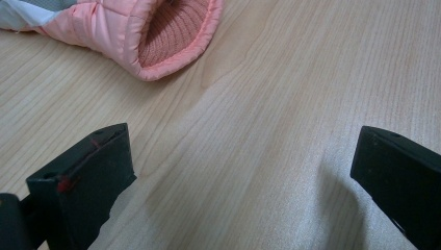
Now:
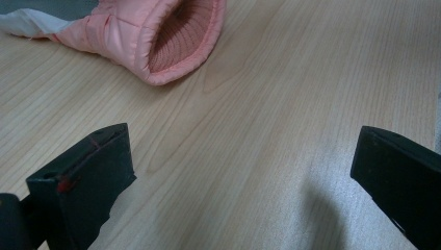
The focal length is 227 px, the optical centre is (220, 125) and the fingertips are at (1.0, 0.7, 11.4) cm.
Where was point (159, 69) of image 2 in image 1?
[152, 63]
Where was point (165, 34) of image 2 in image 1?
[158, 24]
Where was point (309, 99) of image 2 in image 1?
[317, 93]
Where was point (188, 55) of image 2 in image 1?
[184, 47]
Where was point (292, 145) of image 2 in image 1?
[299, 144]
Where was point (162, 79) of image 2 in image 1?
[155, 74]
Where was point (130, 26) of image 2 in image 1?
[117, 15]
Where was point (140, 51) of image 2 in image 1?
[129, 43]
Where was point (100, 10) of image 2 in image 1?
out of view
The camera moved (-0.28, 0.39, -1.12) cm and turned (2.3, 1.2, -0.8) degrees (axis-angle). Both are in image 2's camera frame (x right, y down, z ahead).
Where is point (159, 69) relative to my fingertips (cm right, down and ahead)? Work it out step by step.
Match in image 1: (152, 63)
Lens distortion: small
Corrected for the turn = (152, 63) rotated by (-2.3, -1.2, 0.8) degrees = (148, 71)
Disparity in x = 148 - 159 = -11 px
Pixels from centre = 148 - 220 = -72 px
Depth = (focal length * move right - pixels from centre * move ahead) / disparity = (227 * (-0.28) - (-72) * (-1.12)) / (-11) = (-63.56 - 80.64) / (-11) = -144.2 / (-11) = 13.1 cm
Right of the camera = (x - centre x) * depth / focal length = (159 - 220) * 13.1 / 227 = -3.5 cm
Down from the camera = (y - centre y) * depth / focal length = (69 - 125) * 13.1 / 227 = -3.2 cm
Offset = (right, down, depth) - fingertips = (-3.5, -3.2, 13.1) - (1.0, 0.7, 11.4) = (-4.5, -3.9, 1.7) cm
Between the fingers? no
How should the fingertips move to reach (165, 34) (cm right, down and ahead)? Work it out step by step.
Match in image 1: (158, 24)
Lens distortion: small
Corrected for the turn = (158, 24) rotated by (-2.3, -1.2, 0.8) degrees = (155, 33)
Disparity in x = 155 - 165 = -10 px
Pixels from centre = 155 - 220 = -65 px
Depth = (focal length * move right - pixels from centre * move ahead) / disparity = (227 * (-0.28) - (-65) * (-1.12)) / (-10) = (-63.56 - 72.8) / (-10) = -136.36 / (-10) = 13.6 cm
Right of the camera = (x - centre x) * depth / focal length = (165 - 220) * 13.6 / 227 = -3.3 cm
Down from the camera = (y - centre y) * depth / focal length = (34 - 125) * 13.6 / 227 = -5.5 cm
Offset = (right, down, depth) - fingertips = (-3.3, -5.5, 13.6) - (1.0, 0.7, 11.4) = (-4.3, -6.2, 2.2) cm
Between the fingers? no
